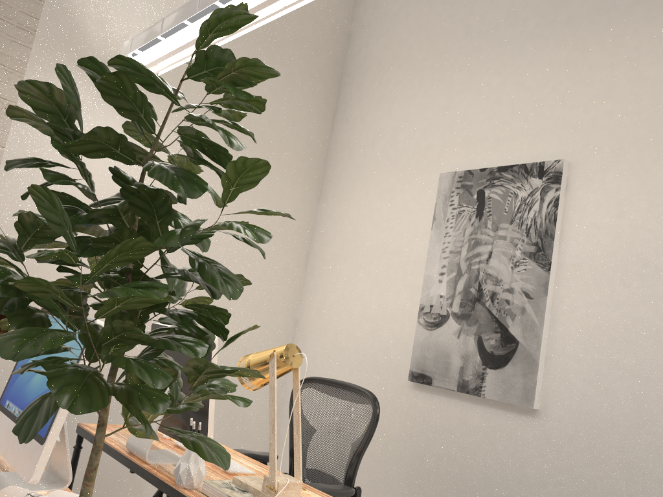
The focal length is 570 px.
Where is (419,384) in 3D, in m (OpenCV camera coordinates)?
(0.48, 0.69, 3.12)

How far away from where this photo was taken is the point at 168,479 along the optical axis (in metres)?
1.89

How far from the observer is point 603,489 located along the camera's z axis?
2.34 meters

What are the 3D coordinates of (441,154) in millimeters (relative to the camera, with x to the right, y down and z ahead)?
(645, -606, 3374)

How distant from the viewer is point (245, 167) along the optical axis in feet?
2.60

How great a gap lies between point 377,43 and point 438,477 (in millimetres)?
2860

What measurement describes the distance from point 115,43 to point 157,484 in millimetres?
2332

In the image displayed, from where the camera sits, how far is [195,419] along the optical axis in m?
2.04

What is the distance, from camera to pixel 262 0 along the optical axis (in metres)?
2.03

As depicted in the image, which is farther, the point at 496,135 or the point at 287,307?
the point at 287,307

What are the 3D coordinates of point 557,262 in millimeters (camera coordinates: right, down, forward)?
(1066, 24, 2703)

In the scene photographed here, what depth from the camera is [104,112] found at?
3067 millimetres

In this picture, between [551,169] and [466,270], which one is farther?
[466,270]

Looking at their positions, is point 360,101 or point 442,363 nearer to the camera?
point 442,363

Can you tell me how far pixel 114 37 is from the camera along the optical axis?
122 inches

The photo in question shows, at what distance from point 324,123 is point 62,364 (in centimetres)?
355

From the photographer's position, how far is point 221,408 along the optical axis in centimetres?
358

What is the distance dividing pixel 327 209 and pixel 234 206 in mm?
700

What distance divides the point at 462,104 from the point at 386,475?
2.15 m

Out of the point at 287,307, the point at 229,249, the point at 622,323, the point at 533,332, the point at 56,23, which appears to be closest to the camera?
the point at 622,323

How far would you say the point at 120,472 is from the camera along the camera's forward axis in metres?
3.15

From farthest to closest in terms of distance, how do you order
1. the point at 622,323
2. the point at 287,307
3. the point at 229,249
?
the point at 287,307 > the point at 229,249 > the point at 622,323

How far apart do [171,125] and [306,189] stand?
1064 mm
